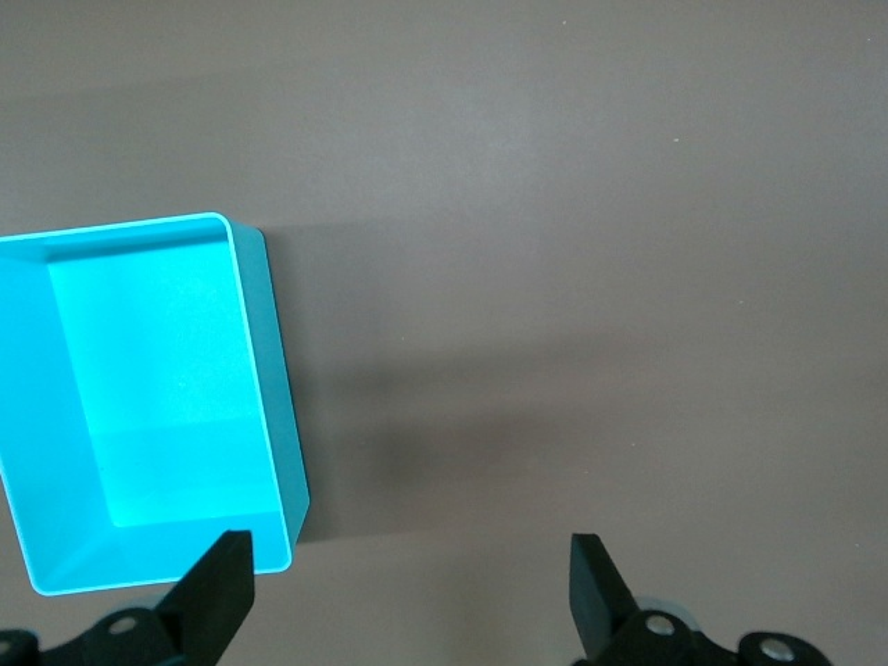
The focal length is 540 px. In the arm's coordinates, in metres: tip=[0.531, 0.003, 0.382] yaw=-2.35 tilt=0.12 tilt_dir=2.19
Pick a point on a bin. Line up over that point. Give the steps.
Bin: pixel (278, 375)
Spot straight below the gripper: (445, 323)
Offset right in the image ≈ -0.157 m
Offset up in the image ≈ -0.039 m
Image right, in the arm's axes = (cos(yaw), sin(yaw)) = (cos(-2.35), sin(-2.35)) = (-0.703, -0.711)
Image up, in the arm's axes = (-sin(yaw), cos(yaw)) = (0.711, -0.703)
Move = offset right * image right + offset up * image up = -0.157 * (-0.703, -0.711) + (-0.039) * (0.711, -0.703) = (0.083, 0.139) m
New position = tip + move = (0.531, 0.003) + (0.083, 0.139) = (0.614, 0.142) m
Length of the move = sqrt(0.083^2 + 0.139^2) = 0.162 m
Lined up before moving (within 0.02 m)? 0.162 >= 0.02, so no
